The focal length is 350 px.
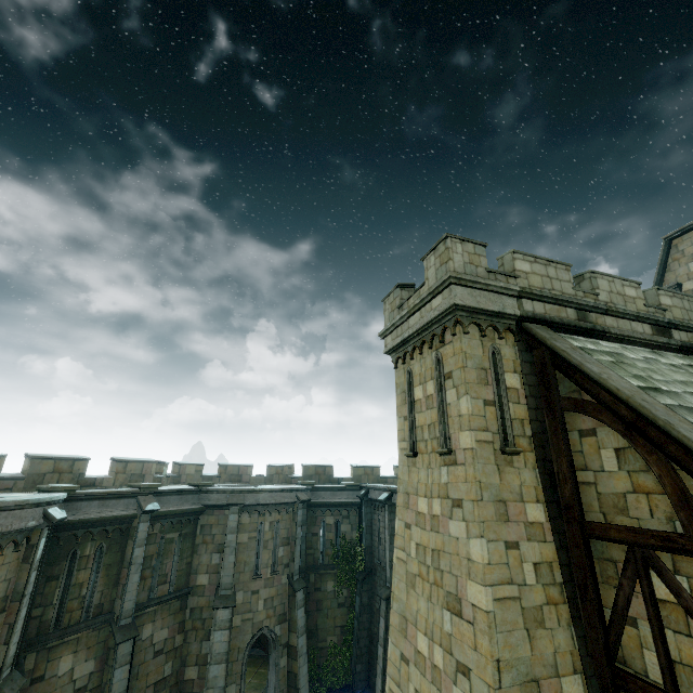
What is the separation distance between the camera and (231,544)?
56.7ft

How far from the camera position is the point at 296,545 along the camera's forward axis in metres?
19.4

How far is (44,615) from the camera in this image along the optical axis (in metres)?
11.8

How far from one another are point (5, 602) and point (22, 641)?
215 cm

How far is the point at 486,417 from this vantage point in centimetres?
795

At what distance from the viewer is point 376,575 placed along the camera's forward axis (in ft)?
66.5

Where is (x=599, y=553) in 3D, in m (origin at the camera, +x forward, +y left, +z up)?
(6.89, -5.03, -4.12)

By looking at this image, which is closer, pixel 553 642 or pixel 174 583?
pixel 553 642

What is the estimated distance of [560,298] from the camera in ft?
31.3

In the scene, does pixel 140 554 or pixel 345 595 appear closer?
pixel 140 554

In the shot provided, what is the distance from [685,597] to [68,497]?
56.7 feet

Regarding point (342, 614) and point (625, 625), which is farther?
point (342, 614)

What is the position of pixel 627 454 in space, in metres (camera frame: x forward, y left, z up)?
(6.63, -5.38, -2.06)

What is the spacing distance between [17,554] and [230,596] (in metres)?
9.46

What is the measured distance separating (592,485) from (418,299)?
5834 mm

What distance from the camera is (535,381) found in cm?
874

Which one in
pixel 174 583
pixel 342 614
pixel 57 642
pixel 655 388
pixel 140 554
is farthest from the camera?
pixel 342 614

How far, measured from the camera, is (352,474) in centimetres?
2700

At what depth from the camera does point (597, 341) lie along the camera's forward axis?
9.82m

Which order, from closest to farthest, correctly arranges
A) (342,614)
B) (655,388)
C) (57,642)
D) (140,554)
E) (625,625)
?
(625,625), (655,388), (57,642), (140,554), (342,614)

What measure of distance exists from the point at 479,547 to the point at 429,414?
329cm

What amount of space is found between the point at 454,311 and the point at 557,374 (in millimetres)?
2826

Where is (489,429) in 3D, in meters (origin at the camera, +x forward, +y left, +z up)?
(7.87, -3.26, -1.88)
